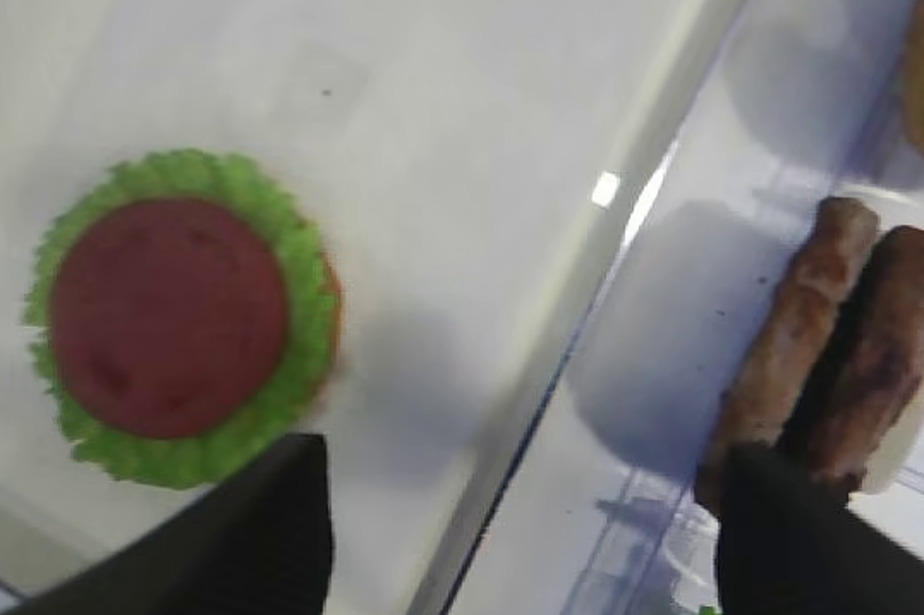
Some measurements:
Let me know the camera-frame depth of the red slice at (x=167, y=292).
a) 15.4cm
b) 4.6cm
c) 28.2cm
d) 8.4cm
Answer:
c
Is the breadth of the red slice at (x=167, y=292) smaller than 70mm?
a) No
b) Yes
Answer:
a
